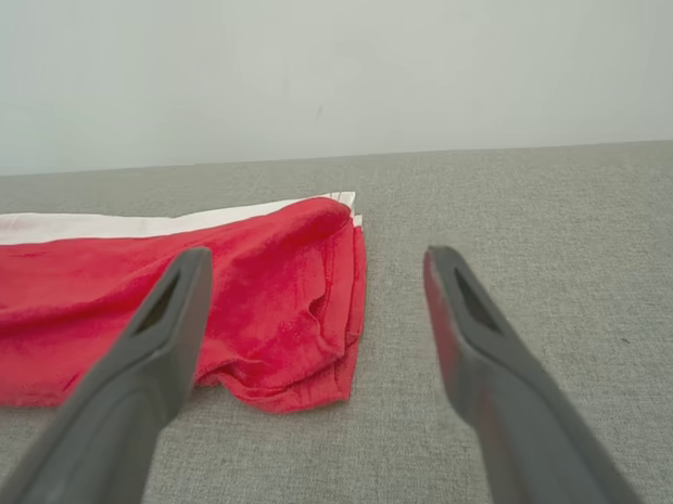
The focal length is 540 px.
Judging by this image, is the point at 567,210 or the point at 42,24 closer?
the point at 567,210

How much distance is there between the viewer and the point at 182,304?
90mm

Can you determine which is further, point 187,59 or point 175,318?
point 187,59

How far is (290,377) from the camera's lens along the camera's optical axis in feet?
0.764

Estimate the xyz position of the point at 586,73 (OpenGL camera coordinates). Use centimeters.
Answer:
(25.3, 18.0, -52.3)

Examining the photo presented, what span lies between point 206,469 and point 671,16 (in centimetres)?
55.0

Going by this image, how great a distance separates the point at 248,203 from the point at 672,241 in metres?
0.271

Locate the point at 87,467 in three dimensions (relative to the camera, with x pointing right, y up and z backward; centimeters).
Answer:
(-3.0, -2.6, -6.6)

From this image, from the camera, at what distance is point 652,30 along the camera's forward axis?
49.3cm

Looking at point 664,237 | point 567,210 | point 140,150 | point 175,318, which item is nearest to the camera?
point 175,318

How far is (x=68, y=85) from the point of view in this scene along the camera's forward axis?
59.4cm

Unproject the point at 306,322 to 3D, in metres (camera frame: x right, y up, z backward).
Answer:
(-0.014, -0.032, -0.247)

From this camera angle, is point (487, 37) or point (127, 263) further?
point (487, 37)

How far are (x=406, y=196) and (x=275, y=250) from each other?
12.8 cm

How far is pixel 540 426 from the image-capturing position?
70 millimetres

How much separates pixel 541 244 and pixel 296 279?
0.143m

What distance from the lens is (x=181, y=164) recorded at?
634mm

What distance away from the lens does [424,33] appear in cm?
52.1

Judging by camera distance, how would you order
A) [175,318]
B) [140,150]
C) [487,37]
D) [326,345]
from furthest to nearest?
[140,150] → [487,37] → [326,345] → [175,318]

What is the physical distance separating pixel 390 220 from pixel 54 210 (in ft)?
0.875

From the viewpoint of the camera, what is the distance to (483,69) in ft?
1.754

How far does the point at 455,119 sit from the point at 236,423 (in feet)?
1.420

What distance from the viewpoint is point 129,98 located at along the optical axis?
0.595m
